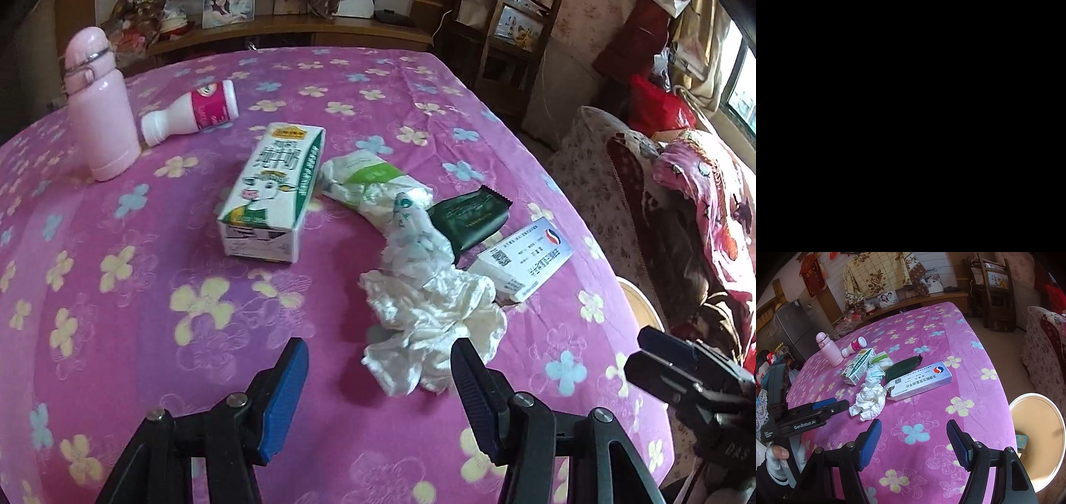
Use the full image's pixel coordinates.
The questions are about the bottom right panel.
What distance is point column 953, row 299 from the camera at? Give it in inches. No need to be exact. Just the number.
39
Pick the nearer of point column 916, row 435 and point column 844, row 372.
point column 916, row 435
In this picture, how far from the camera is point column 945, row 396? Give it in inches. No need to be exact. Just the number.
8
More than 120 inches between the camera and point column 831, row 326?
no
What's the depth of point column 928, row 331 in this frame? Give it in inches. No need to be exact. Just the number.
14
